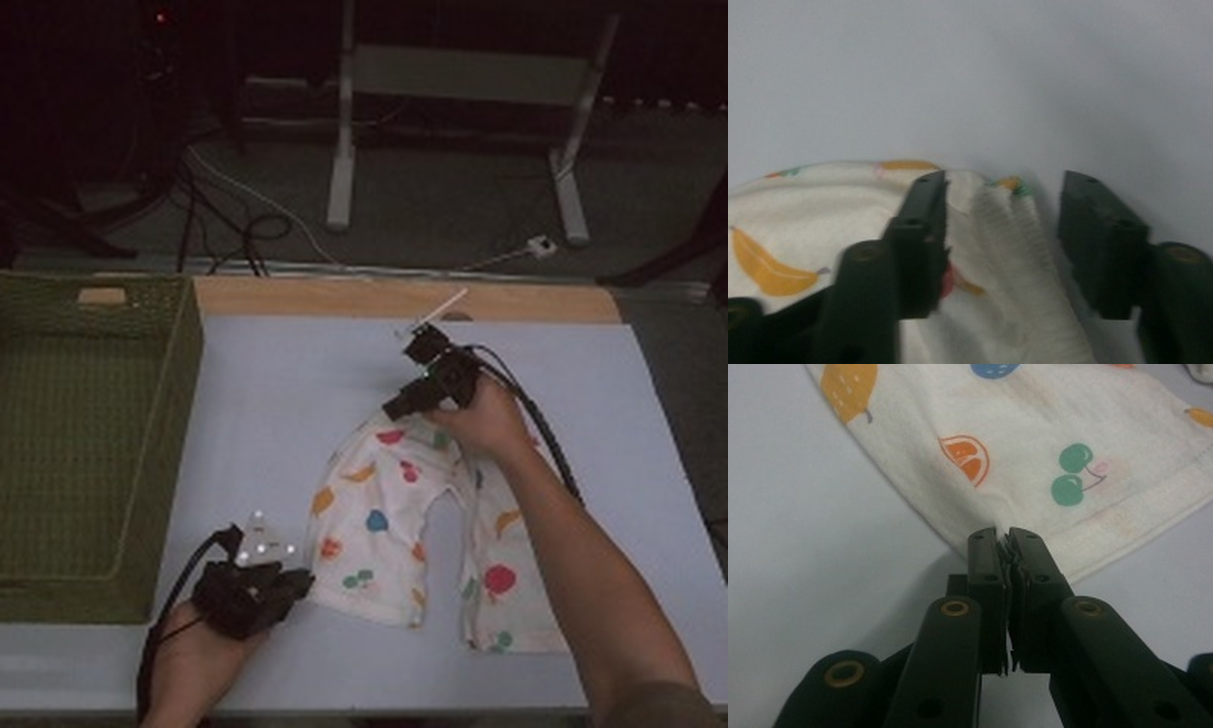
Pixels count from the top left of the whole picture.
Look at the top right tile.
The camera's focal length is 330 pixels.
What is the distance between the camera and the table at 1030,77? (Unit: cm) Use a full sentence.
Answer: The camera is separated from the table at 1030,77 by 13.6 centimetres.
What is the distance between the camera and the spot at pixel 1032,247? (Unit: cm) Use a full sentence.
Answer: The spot at pixel 1032,247 appears at a camera distance of 10.1 centimetres.
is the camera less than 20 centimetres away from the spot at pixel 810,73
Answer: Yes.
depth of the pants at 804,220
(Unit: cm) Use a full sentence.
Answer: The pants at 804,220 appears at a camera distance of 12.7 centimetres.
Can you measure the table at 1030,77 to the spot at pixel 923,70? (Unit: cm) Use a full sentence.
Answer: Going straight from the table at 1030,77 to the spot at pixel 923,70 covers 4.7 centimetres.
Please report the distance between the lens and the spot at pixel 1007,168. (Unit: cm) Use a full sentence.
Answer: The camera sees the spot at pixel 1007,168 at a depth of 13.0 centimetres.
